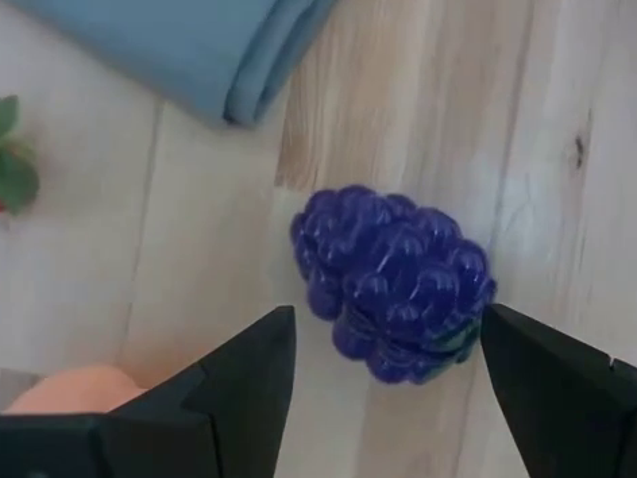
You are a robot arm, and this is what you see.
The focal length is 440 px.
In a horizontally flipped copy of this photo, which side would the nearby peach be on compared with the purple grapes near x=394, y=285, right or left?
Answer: right
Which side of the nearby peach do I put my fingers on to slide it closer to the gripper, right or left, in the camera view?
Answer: left
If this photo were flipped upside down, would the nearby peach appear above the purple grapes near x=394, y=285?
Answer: yes
